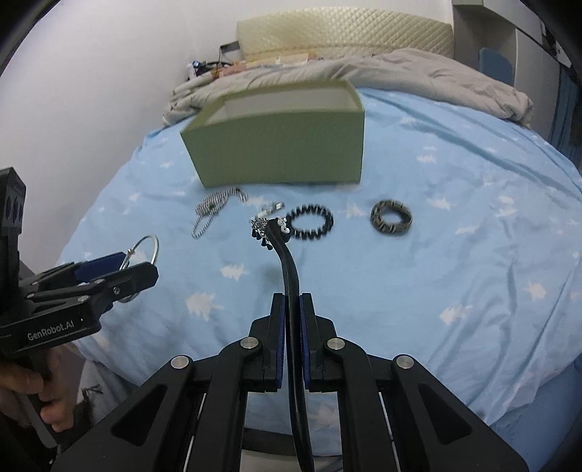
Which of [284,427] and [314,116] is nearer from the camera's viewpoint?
[284,427]

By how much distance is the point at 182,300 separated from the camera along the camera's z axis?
214 mm

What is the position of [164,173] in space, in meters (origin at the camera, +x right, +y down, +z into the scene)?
(-0.272, -0.153, 0.420)

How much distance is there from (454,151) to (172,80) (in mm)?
1824

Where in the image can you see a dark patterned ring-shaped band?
(390,217)

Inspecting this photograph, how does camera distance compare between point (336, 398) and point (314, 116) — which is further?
point (314, 116)

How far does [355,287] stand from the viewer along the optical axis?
0.20m

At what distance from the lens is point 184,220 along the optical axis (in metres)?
0.30

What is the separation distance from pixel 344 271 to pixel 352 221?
0.07 m

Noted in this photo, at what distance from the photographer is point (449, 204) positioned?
242mm

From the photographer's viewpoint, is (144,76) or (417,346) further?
(144,76)

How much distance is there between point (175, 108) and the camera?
66.5 cm

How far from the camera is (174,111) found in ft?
2.18

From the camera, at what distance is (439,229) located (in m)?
0.22

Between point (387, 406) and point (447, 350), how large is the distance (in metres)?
0.13

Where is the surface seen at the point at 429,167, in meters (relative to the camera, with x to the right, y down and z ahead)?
(0.227, -0.123, 0.296)

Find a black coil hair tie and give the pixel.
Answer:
[311, 221]

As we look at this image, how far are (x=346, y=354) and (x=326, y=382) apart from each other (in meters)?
0.01

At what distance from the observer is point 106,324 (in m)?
0.21

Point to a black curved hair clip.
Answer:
(288, 268)
